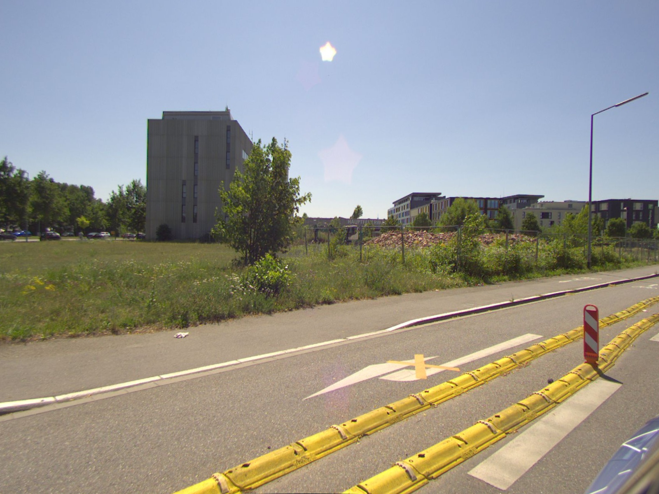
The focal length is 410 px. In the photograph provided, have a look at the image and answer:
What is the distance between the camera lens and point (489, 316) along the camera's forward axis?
8651 mm

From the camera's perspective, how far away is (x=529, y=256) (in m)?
19.0

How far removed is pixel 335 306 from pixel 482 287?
248 inches

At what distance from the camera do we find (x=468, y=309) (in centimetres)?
913

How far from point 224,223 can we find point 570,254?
17.6 m

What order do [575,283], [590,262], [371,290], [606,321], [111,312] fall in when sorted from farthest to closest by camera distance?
[590,262]
[575,283]
[371,290]
[606,321]
[111,312]

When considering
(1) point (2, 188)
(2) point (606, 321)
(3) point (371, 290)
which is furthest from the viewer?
(1) point (2, 188)

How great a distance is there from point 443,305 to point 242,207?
10.0 m

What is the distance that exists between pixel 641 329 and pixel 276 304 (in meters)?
6.55

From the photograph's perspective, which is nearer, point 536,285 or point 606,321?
point 606,321

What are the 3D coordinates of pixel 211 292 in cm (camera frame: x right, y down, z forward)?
(-241, 87, 818)

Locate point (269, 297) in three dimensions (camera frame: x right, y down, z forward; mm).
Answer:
(-1227, 998, 8289)

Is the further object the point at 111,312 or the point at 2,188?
the point at 2,188

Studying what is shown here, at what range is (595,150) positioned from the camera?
22840 millimetres

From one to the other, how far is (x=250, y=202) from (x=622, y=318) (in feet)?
40.8

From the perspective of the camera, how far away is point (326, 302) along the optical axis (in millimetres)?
9230

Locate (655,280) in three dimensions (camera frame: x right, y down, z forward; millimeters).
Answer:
(14925, 1457, 19678)

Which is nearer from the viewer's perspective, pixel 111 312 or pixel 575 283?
pixel 111 312

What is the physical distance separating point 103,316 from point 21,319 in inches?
45.1

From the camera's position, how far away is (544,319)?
331 inches

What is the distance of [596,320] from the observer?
311 inches

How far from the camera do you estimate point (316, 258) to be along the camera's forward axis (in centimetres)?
2311

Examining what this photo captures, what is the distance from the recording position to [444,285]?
12835 mm
